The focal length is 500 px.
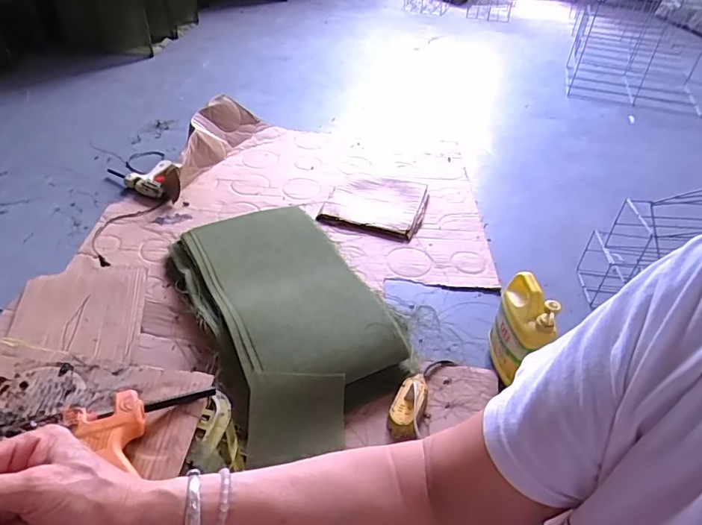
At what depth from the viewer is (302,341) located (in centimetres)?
99.6

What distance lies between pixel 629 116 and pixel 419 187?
114.8 centimetres

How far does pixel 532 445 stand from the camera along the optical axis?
0.995 ft

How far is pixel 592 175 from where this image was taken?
1.764 metres

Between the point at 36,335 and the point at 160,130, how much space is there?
3.105 feet

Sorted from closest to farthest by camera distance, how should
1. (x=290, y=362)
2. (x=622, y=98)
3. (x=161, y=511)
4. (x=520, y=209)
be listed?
(x=161, y=511) → (x=290, y=362) → (x=520, y=209) → (x=622, y=98)

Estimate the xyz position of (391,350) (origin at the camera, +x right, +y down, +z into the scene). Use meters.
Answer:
(0.083, 0.179, 1.020)

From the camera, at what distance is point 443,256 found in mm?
1342

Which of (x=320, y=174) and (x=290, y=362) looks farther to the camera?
(x=320, y=174)

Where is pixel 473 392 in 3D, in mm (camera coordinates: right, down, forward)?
(247, 264, 1009)

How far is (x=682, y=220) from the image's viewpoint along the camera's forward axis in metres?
1.051

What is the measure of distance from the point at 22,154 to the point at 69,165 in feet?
0.569

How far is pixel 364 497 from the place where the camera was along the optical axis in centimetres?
35.6

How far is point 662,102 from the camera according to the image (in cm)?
215.6

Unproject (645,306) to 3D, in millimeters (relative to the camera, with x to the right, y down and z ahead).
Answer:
(154, 23, 261)

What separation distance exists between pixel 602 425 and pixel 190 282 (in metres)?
0.993

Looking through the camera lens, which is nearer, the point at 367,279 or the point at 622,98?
the point at 367,279

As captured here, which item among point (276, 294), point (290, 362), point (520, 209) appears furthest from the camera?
point (520, 209)

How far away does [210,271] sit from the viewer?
1.153 m

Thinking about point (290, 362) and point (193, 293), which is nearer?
point (290, 362)

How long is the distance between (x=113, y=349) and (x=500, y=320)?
802mm

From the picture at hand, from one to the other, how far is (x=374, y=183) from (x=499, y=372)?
29.32 inches

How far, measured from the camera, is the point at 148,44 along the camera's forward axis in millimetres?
2249
